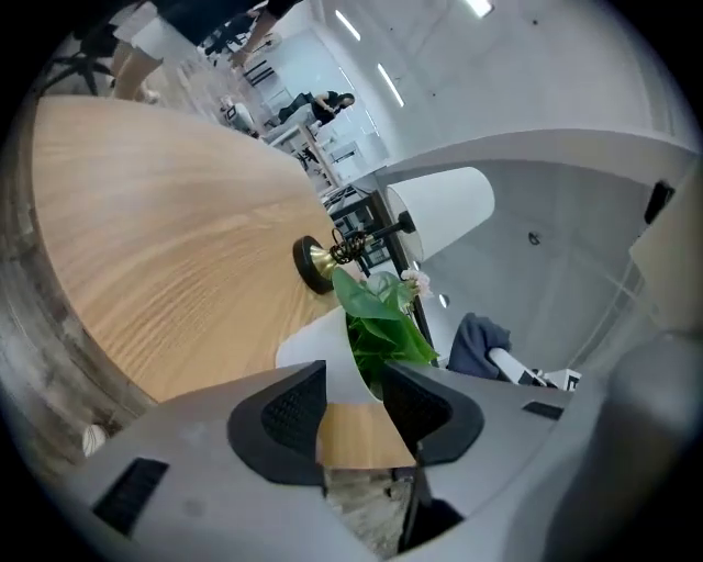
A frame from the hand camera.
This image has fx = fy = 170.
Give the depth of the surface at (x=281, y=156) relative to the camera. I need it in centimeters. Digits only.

43.7

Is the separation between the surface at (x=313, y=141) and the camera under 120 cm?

Nope

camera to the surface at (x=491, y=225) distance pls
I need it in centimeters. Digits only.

291.7

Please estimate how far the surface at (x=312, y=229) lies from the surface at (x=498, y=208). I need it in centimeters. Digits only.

382.3

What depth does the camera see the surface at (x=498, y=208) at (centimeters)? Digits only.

251.7

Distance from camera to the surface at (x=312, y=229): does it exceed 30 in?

Nope

